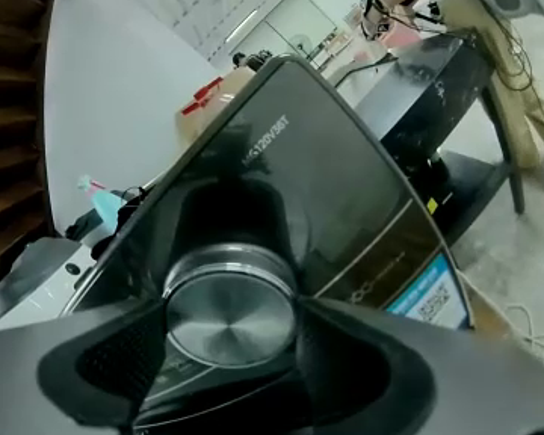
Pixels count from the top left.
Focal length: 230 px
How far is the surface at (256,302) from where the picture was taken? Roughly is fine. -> 93 millimetres.
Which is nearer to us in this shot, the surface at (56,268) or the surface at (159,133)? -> The surface at (56,268).
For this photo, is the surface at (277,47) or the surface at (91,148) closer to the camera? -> The surface at (91,148).
